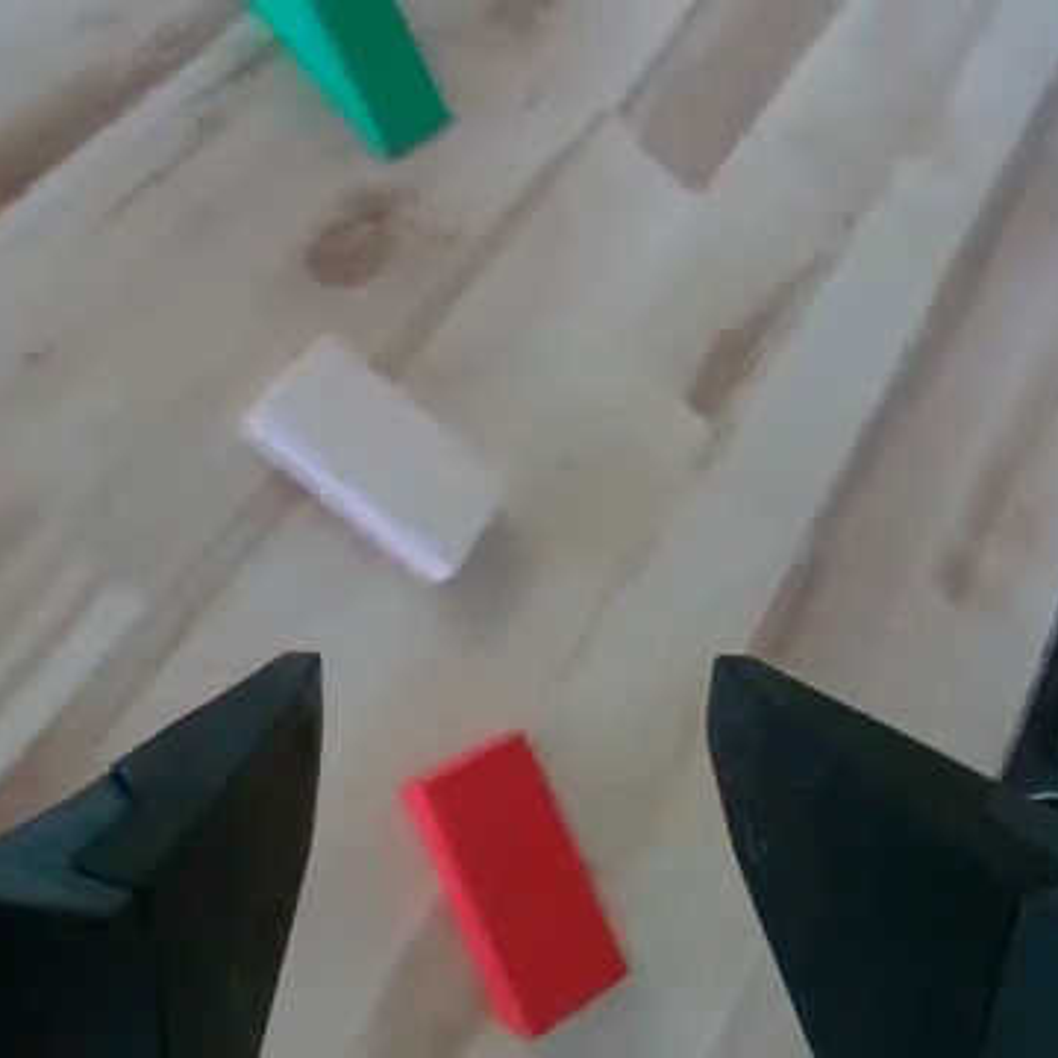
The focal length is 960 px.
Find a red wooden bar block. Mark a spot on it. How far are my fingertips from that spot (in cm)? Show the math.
Where the fingertips would meet: at (532, 704), depth ~ 11.0 cm
Red wooden bar block: at (515, 877), depth ~ 21.5 cm
Forward = object depth - fingertip depth = 21.5 - 11.0 = 10.5 cm
Right of the fingertips ~ 0.6 cm
Down from the fingertips ~ 5.8 cm
Straight-line distance = sqrt(forward**2 + right**2 + down**2) = sqrt(10.5**2 + 0.6**2 + 5.8**2) = 12.0 cm
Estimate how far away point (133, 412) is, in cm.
22.6
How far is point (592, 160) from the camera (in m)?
0.294
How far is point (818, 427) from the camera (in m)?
0.300
